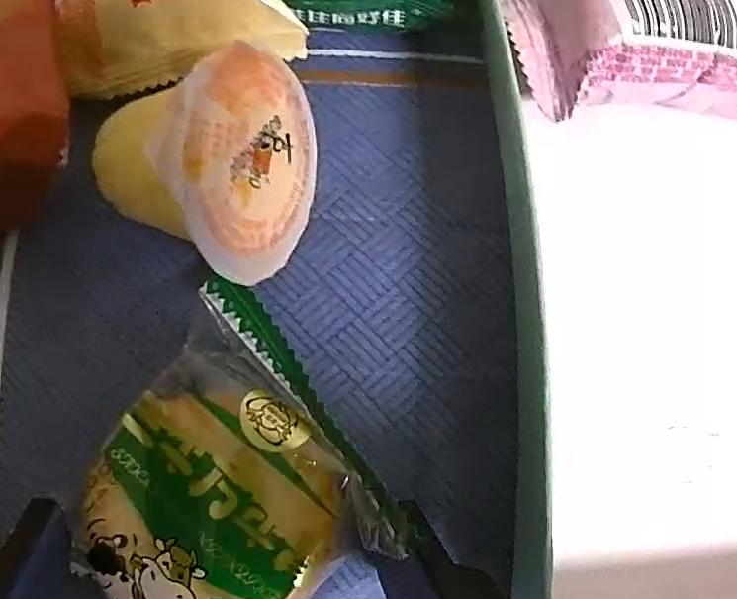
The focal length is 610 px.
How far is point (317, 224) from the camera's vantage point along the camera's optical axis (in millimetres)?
143

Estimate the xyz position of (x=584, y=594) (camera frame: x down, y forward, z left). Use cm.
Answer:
(6.6, 12.4, -5.4)

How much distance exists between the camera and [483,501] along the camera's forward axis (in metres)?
0.13

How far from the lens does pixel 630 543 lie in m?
0.13

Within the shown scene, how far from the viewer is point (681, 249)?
142 mm

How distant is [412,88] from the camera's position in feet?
0.50

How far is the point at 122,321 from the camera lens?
13.6 centimetres

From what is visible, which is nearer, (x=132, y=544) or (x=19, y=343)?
(x=132, y=544)

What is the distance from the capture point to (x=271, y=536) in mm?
106

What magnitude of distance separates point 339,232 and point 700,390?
0.324 feet

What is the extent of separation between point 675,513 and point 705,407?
2.6cm

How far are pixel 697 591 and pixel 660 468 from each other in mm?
35

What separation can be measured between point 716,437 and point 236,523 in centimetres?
11.8

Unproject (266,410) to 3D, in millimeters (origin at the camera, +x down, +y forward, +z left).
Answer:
(21, 114, 19)

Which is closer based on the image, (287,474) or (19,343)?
(287,474)

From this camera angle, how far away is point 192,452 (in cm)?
11.0

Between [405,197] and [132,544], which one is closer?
[132,544]

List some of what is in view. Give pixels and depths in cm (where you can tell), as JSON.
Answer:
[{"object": "jelly cup", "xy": [227, 167]}, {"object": "barcode", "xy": [675, 27]}, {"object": "tray", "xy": [523, 286]}, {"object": "cow", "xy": [217, 524], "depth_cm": 10.6}]
